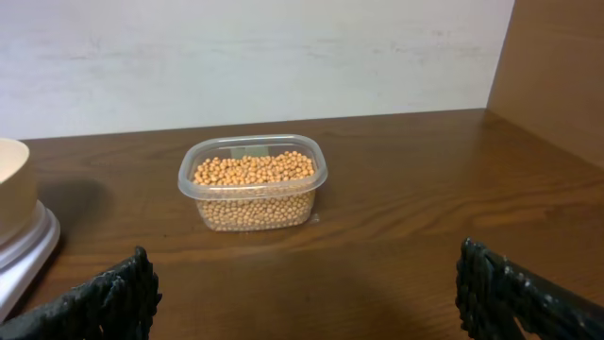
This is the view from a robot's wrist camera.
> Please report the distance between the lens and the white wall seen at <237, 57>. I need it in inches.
About 21.3 in.
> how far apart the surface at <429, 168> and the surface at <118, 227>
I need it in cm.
Close to 43.3 cm.
